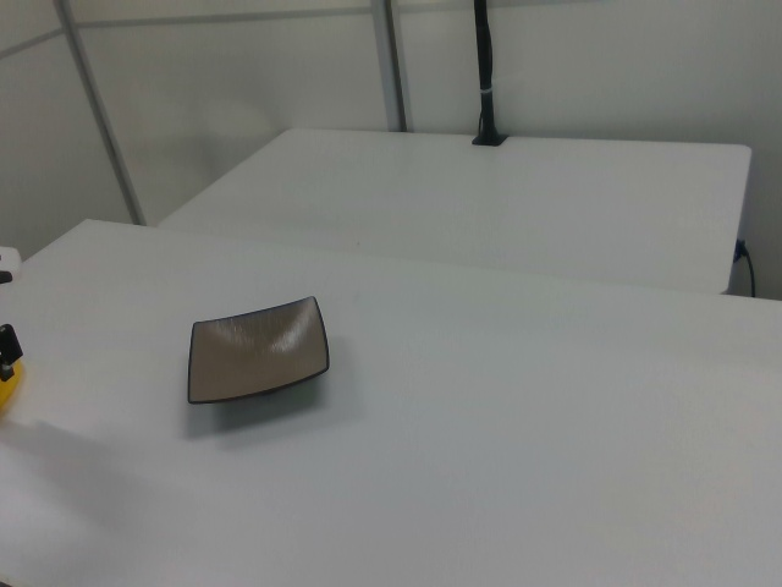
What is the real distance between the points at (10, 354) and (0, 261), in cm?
15.1
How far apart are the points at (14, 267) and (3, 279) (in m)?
0.02
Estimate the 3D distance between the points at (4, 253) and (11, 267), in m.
0.03
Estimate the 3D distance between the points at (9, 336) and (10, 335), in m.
0.003
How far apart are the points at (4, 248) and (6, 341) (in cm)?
13.9
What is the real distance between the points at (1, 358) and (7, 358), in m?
0.02
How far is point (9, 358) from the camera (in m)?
1.11
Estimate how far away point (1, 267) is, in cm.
105.8
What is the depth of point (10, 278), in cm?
107.0
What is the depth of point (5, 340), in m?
1.10
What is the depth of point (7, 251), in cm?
109.3
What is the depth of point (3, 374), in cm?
114.4
